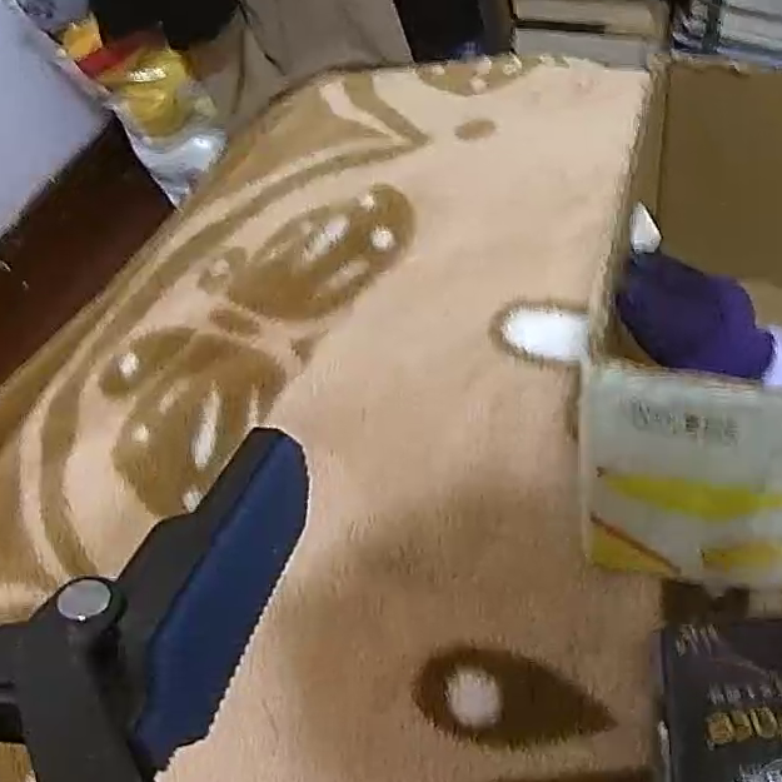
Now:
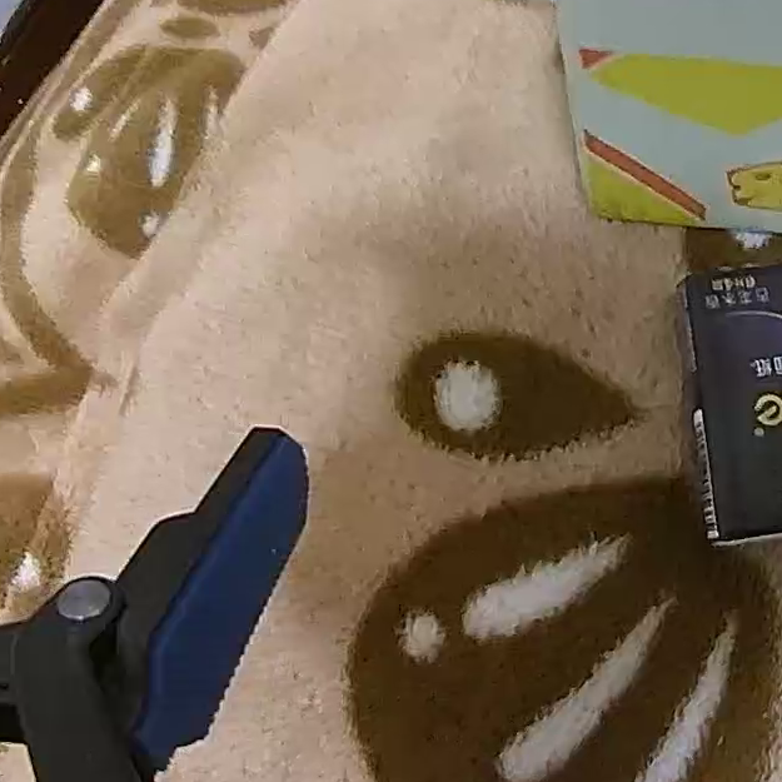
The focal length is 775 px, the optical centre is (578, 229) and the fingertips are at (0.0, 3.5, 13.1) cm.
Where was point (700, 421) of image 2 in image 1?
[664, 733]
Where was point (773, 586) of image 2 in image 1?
out of view
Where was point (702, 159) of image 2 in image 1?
[681, 539]
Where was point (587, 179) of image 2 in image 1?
[587, 543]
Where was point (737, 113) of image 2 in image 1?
[711, 512]
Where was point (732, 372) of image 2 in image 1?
[692, 700]
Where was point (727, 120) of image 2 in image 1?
[703, 515]
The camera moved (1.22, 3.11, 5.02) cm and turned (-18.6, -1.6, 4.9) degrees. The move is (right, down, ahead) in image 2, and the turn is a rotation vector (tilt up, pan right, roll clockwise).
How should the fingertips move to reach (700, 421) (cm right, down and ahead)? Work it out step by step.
Same point in image 1: (664, 733)
Lens distortion: too large to triangulate
Depth by eye ≈ 16.8 cm
Right of the camera = (x - centre x) * depth / focal length = (700 - 578) * 16.8 / 775 = 2.6 cm
Down from the camera = (y - centre y) * depth / focal length = (421 - 229) * 16.8 / 775 = 4.2 cm
Offset = (right, down, depth) - fingertips = (2.6, 4.2, 16.8) - (0.0, 3.5, 13.1) = (2.6, 0.7, 3.7) cm
Is that point where the fingertips would close? no
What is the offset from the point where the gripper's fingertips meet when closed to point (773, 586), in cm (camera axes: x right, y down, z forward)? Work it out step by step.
Same point in image 1: out of view, so can't triangulate
Depth by eye ≈ 17.1 cm
Right of the camera ≈ 4.8 cm
Down from the camera ≈ 8.7 cm
Offset = (right, down, depth) - fingertips = (4.8, 8.7, 17.1) - (0.0, 3.5, 13.1) = (4.8, 5.2, 4.0) cm
Is that point where the fingertips would close? no
